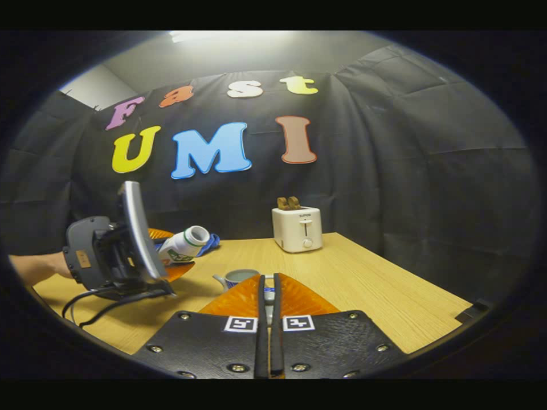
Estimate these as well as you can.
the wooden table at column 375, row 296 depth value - 22.3 cm
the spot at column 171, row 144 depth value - 66.5 cm
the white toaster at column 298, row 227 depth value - 52.1 cm
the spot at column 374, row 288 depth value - 25.0 cm
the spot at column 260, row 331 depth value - 5.8 cm
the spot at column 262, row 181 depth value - 71.6 cm
